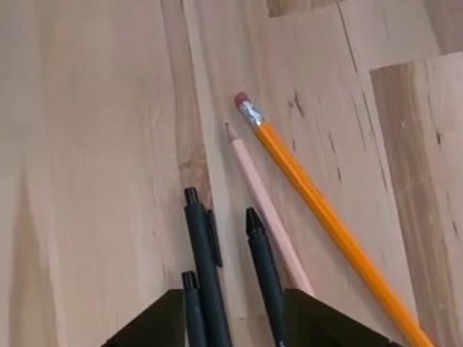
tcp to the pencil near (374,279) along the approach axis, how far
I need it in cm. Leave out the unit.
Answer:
8
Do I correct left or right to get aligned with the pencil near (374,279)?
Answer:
right
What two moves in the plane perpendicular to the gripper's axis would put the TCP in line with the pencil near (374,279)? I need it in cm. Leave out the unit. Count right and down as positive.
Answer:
(7, 3)
